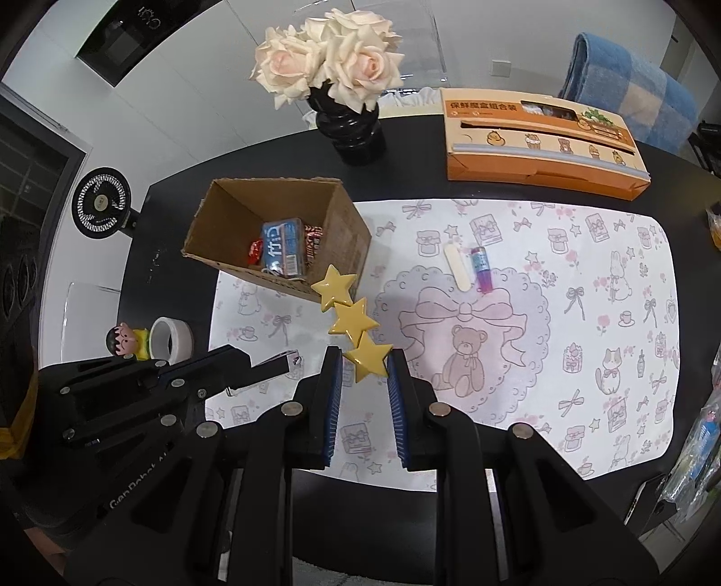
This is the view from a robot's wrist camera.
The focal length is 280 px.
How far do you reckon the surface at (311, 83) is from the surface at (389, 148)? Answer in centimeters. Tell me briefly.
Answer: The surface at (311, 83) and the surface at (389, 148) are 20.3 cm apart.
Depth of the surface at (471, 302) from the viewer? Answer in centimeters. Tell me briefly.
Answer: In camera coordinates, the surface at (471, 302) has a depth of 32.4 cm.
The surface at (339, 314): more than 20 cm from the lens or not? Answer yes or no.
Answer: no
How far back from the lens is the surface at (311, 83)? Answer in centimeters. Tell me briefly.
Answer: Measured from the camera, the surface at (311, 83) is 23.0 cm away.
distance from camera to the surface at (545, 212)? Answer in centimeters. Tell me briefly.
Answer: From where the picture was taken, the surface at (545, 212) is about 31.9 cm away.
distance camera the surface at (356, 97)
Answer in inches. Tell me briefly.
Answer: The surface at (356, 97) sits 9.2 in from the camera.
